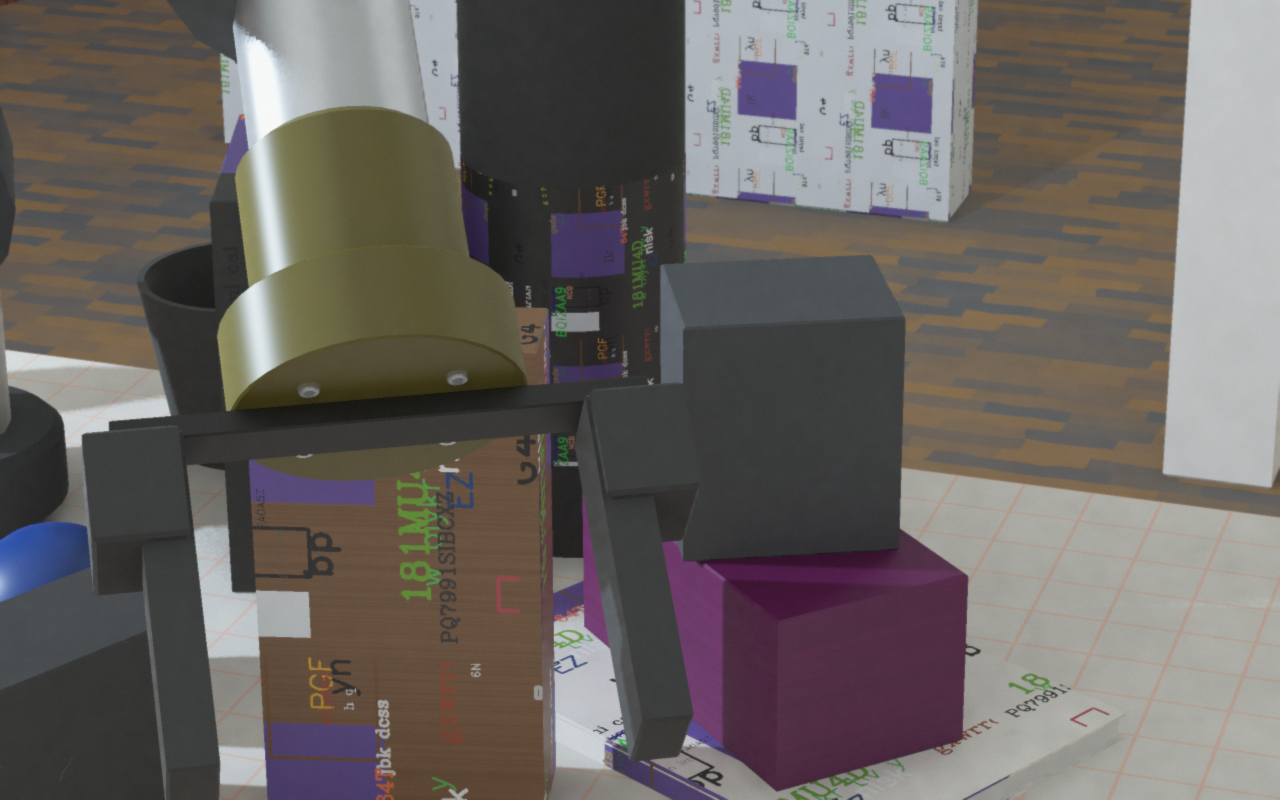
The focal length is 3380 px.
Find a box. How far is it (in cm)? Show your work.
Location: (788, 403)
Opposite edges: (779, 259), (792, 555)
Span in pixels = √((792 - 779)² + (555 - 259)²) = 296 px
True span ≈ 10.4 cm
Depth = focal length × true span / span in pixels = 3380 × 10.4 / 296 = 118.8 cm
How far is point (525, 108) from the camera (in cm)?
126.9
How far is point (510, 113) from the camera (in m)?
1.273
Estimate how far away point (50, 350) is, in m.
3.432
